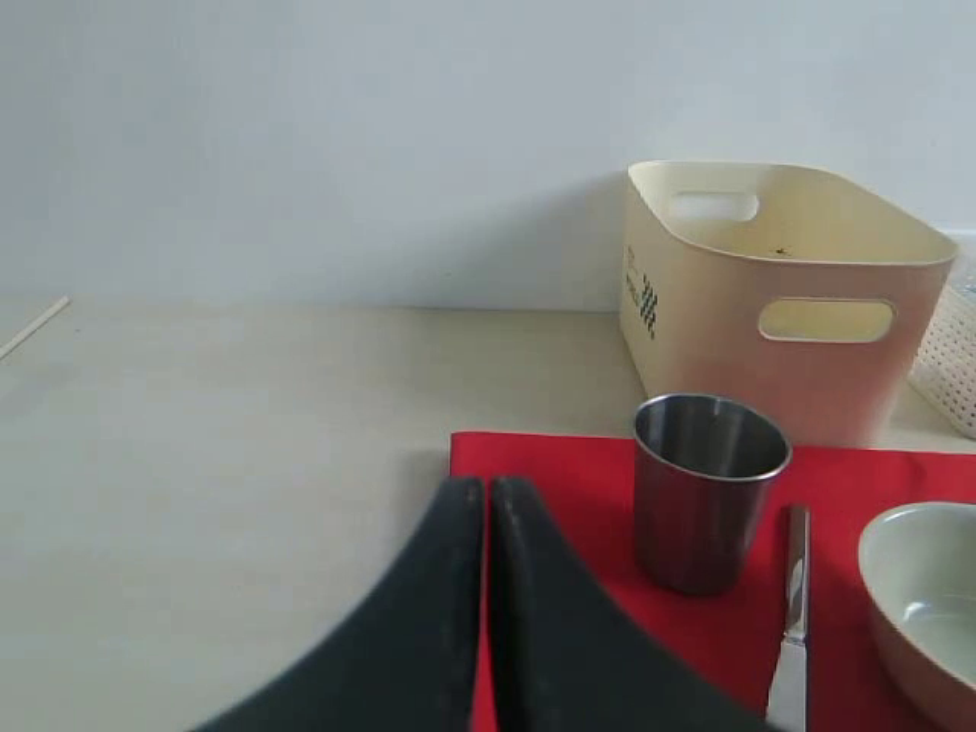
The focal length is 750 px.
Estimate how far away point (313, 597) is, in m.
0.386
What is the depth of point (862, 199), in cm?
58.9
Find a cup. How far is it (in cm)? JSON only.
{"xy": [703, 511], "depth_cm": 35.5}
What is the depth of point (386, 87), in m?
0.623
